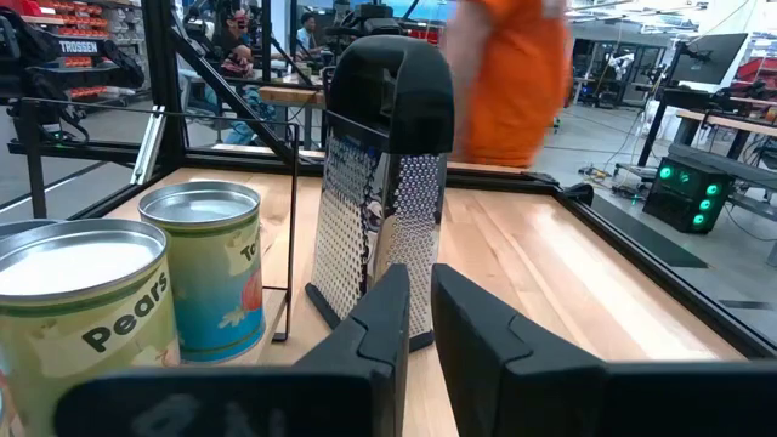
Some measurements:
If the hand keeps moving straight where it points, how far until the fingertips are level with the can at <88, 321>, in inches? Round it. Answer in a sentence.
The along-axis distance from the fingertips to the can at <88, 321> works out to 1in.
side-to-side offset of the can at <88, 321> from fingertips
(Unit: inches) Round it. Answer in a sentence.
For the fingers to line up with the can at <88, 321>, the hand should shift 5in to the left.
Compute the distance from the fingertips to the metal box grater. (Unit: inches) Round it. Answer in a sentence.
The gap from the gripper tips to the metal box grater is around 7in.
